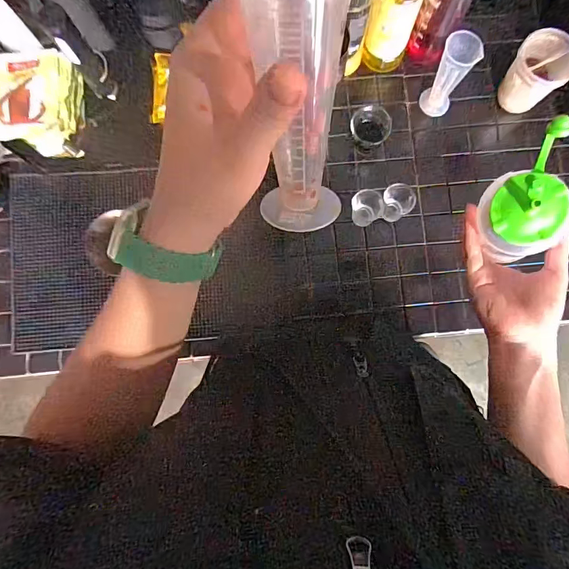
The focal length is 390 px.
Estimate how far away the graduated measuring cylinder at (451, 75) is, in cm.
62.8
